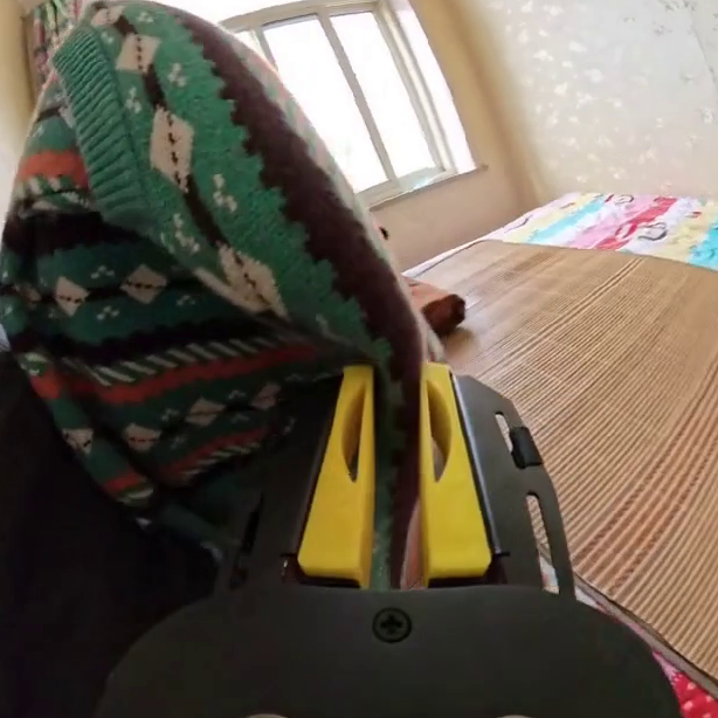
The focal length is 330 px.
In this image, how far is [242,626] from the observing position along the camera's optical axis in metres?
0.043

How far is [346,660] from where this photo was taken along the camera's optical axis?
1.49 inches

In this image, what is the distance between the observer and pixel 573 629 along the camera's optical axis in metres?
0.036

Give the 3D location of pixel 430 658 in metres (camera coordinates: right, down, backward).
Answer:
(0.010, 0.046, -0.037)

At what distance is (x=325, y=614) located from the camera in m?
0.044

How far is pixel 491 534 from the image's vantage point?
60 mm

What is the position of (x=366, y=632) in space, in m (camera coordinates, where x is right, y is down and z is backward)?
(0.000, 0.044, -0.042)

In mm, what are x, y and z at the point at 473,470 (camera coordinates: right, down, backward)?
(28, 27, -74)

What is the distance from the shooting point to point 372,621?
0.142ft

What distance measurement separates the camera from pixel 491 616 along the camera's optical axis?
41 millimetres

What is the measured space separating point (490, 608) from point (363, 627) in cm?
2.2

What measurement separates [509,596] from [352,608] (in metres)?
0.027

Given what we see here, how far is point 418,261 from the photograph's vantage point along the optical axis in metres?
1.897

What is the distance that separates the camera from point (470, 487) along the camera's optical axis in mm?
71
